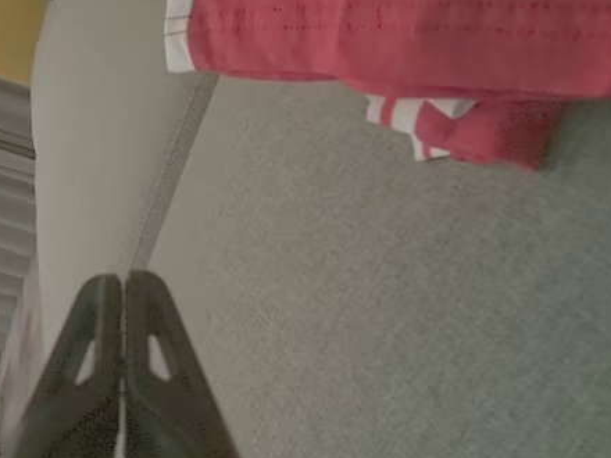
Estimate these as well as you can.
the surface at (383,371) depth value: 21.0 cm
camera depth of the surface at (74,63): 129.8 cm
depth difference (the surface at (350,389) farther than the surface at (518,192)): 3.2 cm
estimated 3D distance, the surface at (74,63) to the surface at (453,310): 125.5 cm
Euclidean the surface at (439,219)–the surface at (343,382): 5.8 cm
